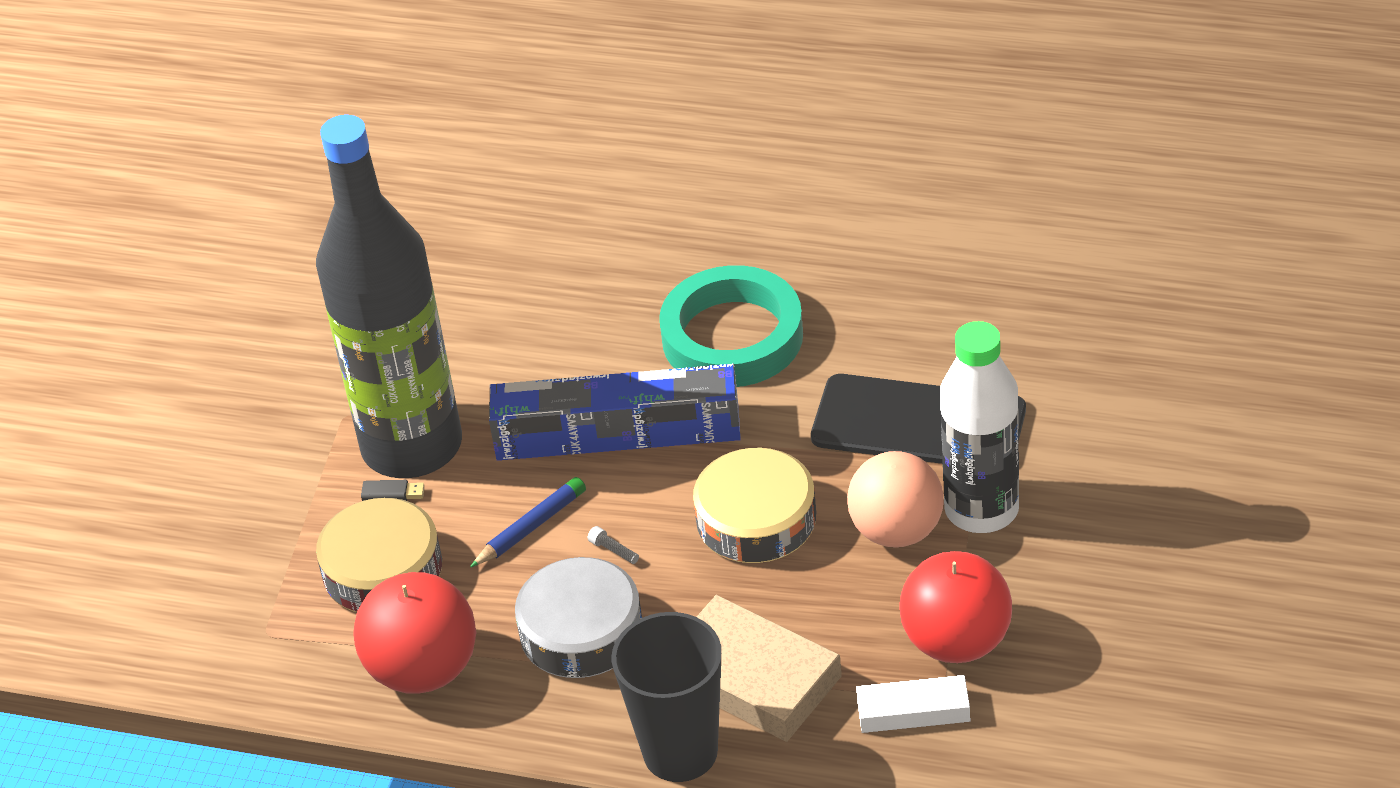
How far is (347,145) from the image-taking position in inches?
78.74

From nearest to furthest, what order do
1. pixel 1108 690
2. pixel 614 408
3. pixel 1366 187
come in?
1. pixel 1108 690
2. pixel 614 408
3. pixel 1366 187

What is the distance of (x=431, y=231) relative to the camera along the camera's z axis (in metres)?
2.38

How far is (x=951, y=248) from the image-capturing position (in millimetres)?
2319

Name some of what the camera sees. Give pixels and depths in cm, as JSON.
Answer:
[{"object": "plug", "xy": [392, 489], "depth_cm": 217.7}]

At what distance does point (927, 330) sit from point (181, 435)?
22.08 inches

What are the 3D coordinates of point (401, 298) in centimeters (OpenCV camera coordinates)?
(-20.5, -6.6, 207.7)

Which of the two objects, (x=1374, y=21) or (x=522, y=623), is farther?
(x=1374, y=21)

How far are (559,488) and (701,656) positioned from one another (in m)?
0.24

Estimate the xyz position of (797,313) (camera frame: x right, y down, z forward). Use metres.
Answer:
(0.072, -0.060, 2.249)

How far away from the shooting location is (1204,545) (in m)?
2.09

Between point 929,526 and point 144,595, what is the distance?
55.6 cm

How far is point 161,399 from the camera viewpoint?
227.6cm

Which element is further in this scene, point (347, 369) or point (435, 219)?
point (435, 219)

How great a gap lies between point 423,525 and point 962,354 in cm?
40.0

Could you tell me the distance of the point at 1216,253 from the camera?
2.29m

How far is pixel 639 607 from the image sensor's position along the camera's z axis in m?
2.06

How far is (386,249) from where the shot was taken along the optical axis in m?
2.06
